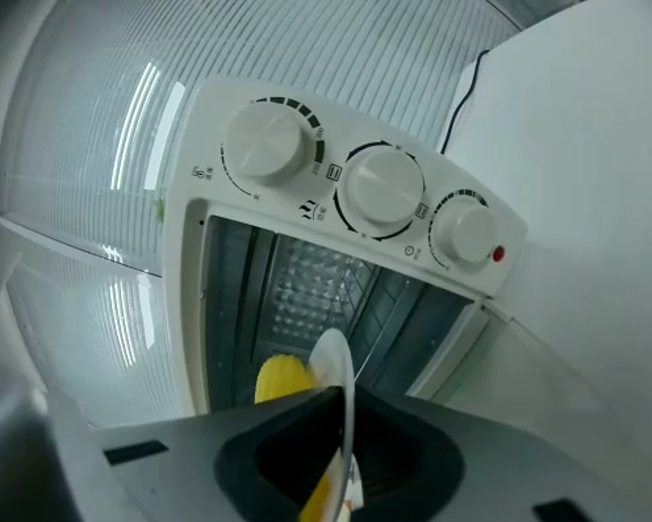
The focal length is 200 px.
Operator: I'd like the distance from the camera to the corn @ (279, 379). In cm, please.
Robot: Approximately 14 centimeters
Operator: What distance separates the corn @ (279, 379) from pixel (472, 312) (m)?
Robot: Approximately 0.18 meters
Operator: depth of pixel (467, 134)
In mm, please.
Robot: Approximately 266 millimeters
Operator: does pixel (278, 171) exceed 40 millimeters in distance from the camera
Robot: Yes
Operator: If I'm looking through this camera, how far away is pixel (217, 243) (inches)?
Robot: Approximately 5 inches
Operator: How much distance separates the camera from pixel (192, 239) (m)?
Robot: Approximately 0.11 meters
